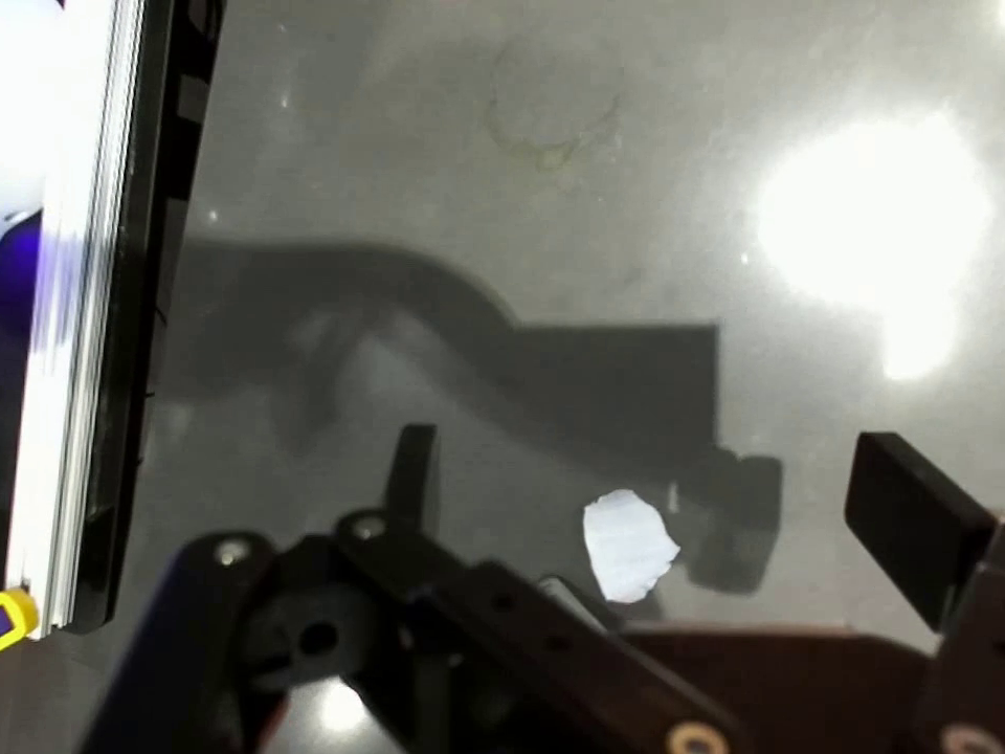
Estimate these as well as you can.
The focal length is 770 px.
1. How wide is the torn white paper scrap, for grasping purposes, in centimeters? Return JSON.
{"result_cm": 3.4}
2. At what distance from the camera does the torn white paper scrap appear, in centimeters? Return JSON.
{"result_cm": 30.6}
